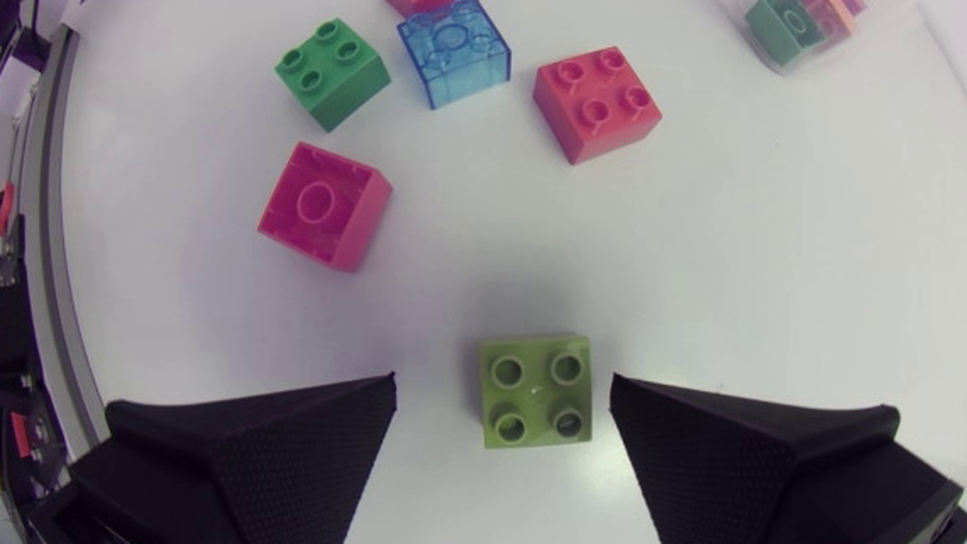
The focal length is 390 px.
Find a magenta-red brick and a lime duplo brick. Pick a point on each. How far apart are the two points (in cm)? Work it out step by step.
Magenta-red brick: pixel (324, 204), depth: about 10.8 cm
Lime duplo brick: pixel (535, 388), depth: about 10.6 cm
Gap in the image plane: about 8.4 cm
Depth gap = 10.8 - 10.6 = 0.2 cm
Straight-line distance = sqrt(gap in the image plane^2 + depth gap^2) = sqrt(8.4^2 + 0.2^2) = 8.4 cm
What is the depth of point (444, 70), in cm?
11.0
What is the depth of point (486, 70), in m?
0.117
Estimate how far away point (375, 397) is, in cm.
9.4
